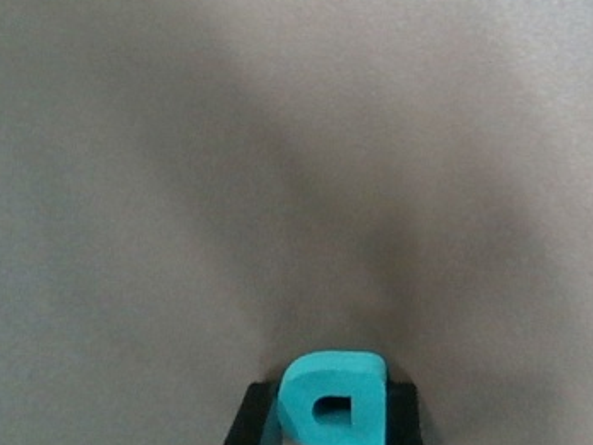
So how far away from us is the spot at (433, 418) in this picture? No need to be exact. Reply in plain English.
Close to 16 cm.
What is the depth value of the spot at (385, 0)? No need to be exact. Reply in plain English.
13 cm from the camera.
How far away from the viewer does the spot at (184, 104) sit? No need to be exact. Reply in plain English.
That's 14 cm.
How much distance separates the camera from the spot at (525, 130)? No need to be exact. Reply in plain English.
I'd say 13 cm.
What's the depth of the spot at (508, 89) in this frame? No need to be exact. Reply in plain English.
Maybe 13 cm.
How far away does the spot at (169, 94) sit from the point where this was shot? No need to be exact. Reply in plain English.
Maybe 14 cm.
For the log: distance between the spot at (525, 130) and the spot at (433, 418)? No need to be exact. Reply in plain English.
The distance is about 7 cm.
